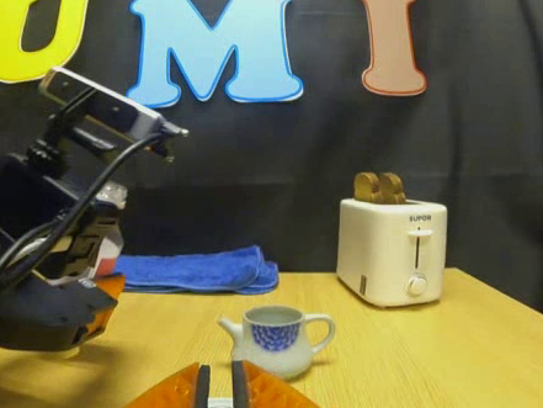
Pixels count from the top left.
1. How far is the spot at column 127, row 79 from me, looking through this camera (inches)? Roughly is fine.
About 28 in.
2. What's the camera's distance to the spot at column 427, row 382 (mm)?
About 321 mm.
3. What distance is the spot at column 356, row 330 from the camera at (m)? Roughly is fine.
About 0.47 m.
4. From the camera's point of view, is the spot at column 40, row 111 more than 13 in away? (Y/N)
Y.
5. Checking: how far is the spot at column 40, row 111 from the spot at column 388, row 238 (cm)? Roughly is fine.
About 72 cm.
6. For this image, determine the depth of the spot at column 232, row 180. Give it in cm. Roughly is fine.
About 74 cm.
